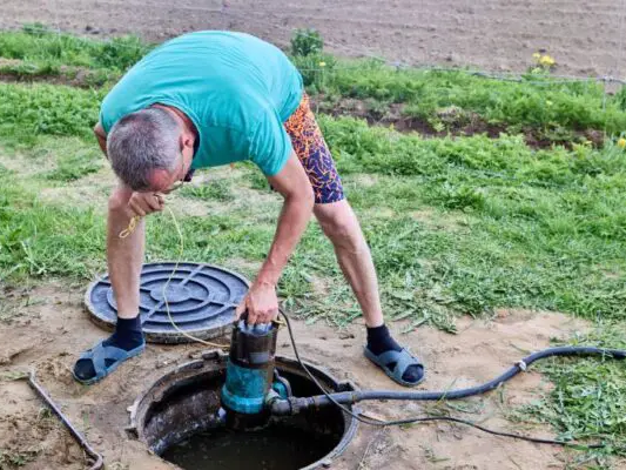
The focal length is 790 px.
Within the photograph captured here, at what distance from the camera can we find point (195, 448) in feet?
10.9

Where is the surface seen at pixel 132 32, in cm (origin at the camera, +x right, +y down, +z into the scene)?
(-234, -262, 1007)

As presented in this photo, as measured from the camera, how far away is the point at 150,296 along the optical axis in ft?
12.6

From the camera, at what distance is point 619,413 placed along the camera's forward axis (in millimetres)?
3141

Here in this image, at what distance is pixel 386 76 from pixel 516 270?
144 inches

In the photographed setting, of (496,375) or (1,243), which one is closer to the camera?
(496,375)

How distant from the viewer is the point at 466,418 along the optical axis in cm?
316

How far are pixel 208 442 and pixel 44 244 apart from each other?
1708 millimetres

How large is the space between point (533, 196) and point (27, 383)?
3.45 m

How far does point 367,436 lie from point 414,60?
22.0 feet

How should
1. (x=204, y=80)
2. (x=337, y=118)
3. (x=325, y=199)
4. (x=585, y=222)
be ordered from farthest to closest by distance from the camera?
(x=337, y=118) > (x=585, y=222) > (x=325, y=199) > (x=204, y=80)

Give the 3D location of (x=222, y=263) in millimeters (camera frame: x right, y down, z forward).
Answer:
(-504, 160, 4361)

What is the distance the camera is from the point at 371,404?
3.20m

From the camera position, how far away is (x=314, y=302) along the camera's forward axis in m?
4.03

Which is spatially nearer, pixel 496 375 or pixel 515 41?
pixel 496 375

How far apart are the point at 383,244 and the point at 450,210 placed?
74 centimetres

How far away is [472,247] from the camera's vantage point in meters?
4.63

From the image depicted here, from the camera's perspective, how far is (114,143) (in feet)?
7.61

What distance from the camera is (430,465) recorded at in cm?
288

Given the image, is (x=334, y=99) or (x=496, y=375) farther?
(x=334, y=99)

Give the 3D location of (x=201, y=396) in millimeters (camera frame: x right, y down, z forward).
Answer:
(-487, 705, 3411)

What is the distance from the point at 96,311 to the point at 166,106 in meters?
1.60

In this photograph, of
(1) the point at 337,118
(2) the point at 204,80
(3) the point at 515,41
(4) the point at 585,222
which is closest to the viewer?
(2) the point at 204,80
